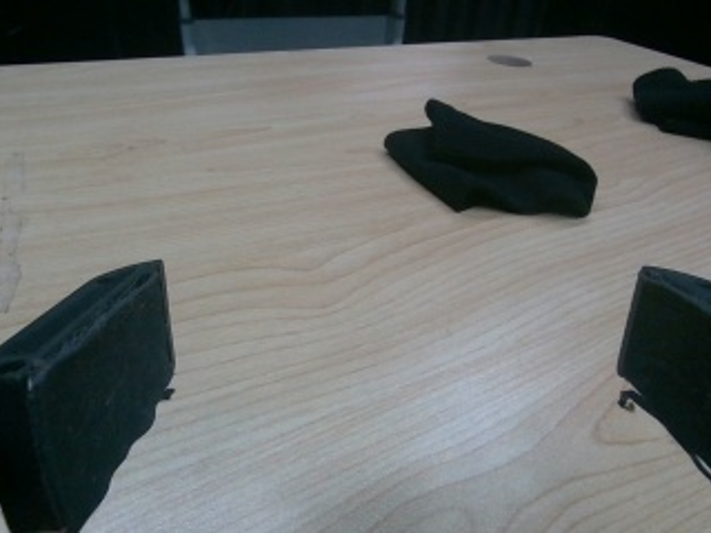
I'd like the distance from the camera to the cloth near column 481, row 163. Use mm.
Its depth is about 282 millimetres.
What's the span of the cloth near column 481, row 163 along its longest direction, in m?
Roughly 0.13 metres.
